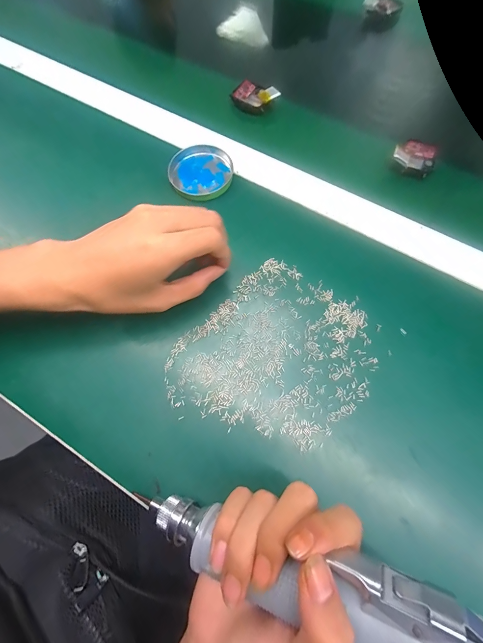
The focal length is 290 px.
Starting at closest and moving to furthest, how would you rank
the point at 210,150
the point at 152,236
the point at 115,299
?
the point at 152,236 → the point at 115,299 → the point at 210,150

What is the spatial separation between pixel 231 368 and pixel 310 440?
0.083m

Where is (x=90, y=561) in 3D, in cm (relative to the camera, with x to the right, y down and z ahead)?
(-13.1, 20.9, 25.4)

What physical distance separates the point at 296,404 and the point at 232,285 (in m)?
0.117

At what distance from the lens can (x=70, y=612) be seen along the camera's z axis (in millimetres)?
249

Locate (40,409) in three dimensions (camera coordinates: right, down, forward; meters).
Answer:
(-0.165, 0.072, 0.239)

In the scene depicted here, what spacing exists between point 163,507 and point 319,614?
10.5 cm

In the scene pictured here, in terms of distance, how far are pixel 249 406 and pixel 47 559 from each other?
0.711 ft

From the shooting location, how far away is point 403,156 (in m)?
0.306

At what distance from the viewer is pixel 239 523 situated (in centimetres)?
15.8

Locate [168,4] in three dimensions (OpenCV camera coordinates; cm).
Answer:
(-25.1, -108.9, 100.2)

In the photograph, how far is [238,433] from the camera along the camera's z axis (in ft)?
0.749

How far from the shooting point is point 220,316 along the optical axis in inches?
10.23

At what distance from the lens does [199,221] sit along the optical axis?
208mm

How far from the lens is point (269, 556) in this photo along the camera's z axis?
0.145m

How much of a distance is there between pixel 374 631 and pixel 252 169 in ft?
1.173

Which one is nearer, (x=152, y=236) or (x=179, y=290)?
(x=152, y=236)

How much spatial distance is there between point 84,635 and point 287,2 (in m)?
0.934

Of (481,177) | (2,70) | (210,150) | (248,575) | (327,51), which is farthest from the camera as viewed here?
(481,177)

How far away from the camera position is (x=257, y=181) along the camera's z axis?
31.1 centimetres

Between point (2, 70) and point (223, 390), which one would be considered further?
point (2, 70)

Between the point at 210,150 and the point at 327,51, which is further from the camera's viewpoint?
the point at 327,51

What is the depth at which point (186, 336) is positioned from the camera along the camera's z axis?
0.255 metres
